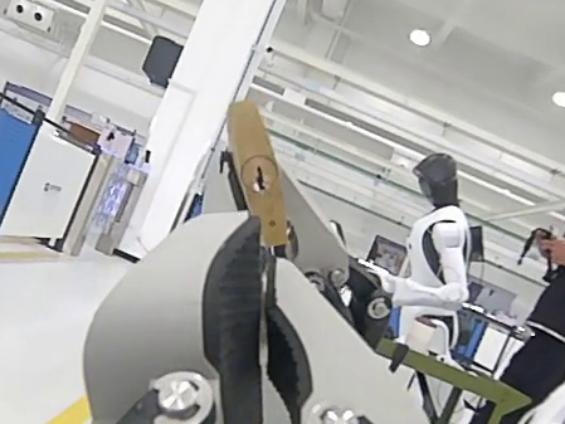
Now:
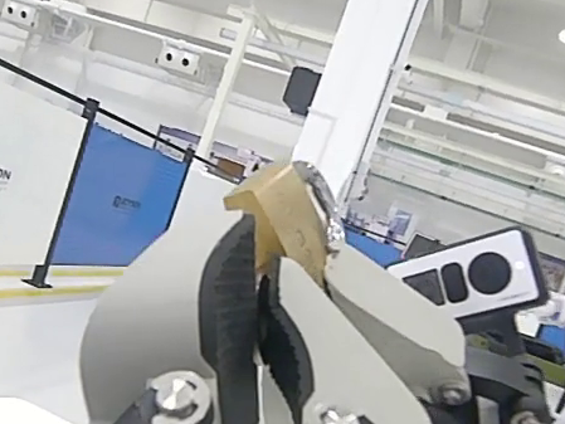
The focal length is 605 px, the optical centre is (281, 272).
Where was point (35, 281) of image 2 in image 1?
out of view
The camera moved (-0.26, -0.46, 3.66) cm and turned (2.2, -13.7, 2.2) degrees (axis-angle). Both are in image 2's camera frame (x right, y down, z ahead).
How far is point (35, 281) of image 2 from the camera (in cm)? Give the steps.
In image 1: out of view, so can't triangulate
Depth by eye ≈ 360.3 cm
